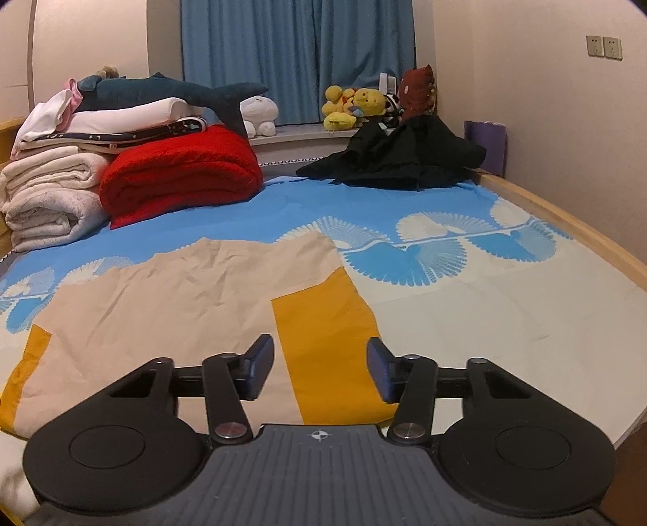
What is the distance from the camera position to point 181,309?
360 millimetres

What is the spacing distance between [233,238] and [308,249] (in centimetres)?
28.5

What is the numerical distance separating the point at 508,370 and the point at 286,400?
0.919 ft

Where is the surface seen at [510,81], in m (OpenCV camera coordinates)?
(0.896, -0.903, 1.026)

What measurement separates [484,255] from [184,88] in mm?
1134

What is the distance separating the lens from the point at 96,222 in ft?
2.836

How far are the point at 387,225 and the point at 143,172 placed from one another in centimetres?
76.8

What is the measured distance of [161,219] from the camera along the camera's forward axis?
886 mm

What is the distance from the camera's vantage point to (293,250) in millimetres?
509

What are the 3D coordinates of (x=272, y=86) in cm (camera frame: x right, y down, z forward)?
(-33.9, -124.9, 176.6)

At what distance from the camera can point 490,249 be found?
0.592 meters

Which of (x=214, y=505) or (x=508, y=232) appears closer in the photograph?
(x=214, y=505)

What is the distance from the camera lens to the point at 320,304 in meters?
0.402

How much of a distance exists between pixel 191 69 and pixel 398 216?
5.983ft

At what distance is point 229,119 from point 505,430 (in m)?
1.198

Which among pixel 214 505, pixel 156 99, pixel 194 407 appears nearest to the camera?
pixel 214 505

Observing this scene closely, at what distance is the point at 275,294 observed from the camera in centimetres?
42.6

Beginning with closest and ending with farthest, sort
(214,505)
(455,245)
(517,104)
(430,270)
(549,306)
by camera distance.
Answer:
(214,505)
(549,306)
(430,270)
(455,245)
(517,104)

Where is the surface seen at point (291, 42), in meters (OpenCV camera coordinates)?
(-0.207, -1.547, 1.621)

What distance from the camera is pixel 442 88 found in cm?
128.6

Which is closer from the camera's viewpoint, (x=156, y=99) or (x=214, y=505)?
(x=214, y=505)

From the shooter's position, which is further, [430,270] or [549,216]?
[549,216]

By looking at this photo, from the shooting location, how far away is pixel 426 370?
8.5 centimetres
